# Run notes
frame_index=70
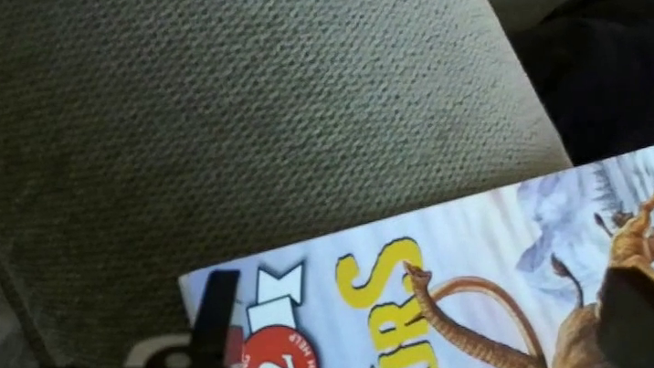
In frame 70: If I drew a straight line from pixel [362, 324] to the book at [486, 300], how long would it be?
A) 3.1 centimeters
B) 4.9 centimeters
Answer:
B
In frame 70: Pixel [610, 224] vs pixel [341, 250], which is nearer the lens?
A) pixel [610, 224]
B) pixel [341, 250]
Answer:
B
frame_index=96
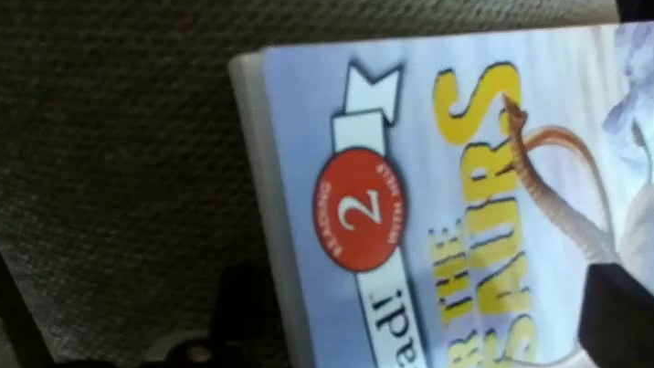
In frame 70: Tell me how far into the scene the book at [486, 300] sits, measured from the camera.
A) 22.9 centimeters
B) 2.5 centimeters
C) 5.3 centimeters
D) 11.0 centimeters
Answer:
A
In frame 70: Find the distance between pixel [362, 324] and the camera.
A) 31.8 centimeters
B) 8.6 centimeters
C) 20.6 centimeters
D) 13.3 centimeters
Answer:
C
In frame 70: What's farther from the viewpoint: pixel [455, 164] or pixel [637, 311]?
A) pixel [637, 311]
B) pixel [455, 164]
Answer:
B
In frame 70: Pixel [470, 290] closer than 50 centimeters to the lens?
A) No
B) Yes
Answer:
B
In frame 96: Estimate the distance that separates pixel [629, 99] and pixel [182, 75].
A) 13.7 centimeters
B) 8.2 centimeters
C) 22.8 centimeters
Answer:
A
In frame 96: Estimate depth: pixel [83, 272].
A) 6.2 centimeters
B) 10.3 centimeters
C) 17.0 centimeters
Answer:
C
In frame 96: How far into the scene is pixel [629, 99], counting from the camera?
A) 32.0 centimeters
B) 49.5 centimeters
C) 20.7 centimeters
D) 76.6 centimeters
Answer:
C
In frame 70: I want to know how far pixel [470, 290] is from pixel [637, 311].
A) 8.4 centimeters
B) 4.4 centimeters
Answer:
A
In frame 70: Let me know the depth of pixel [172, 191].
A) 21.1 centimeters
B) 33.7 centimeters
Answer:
A
